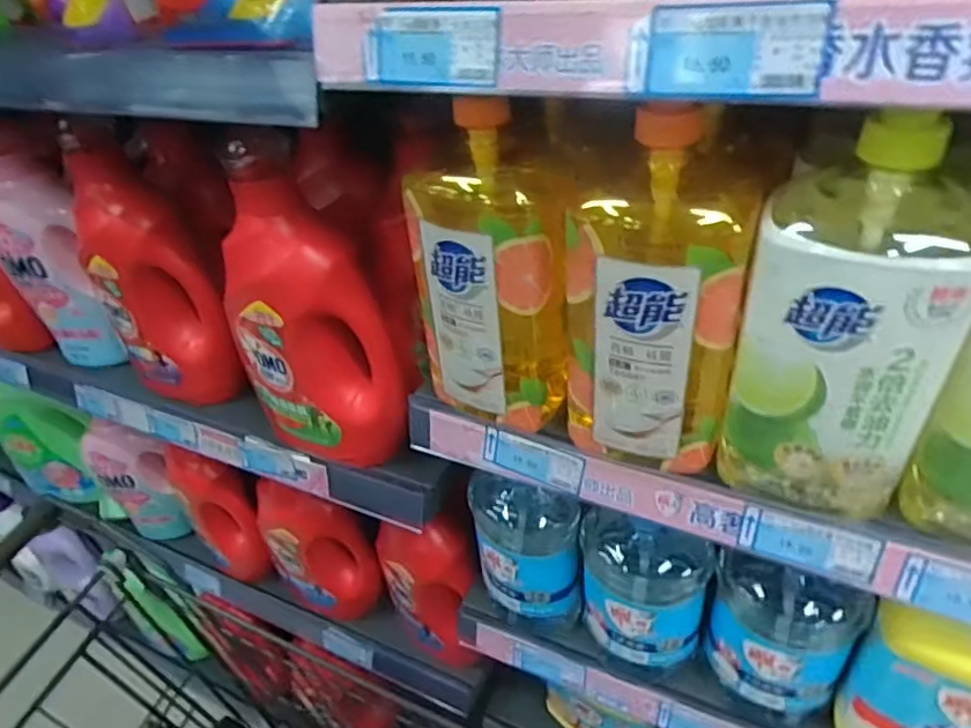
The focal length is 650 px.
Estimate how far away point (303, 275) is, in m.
0.56
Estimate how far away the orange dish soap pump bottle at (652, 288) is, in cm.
41.3
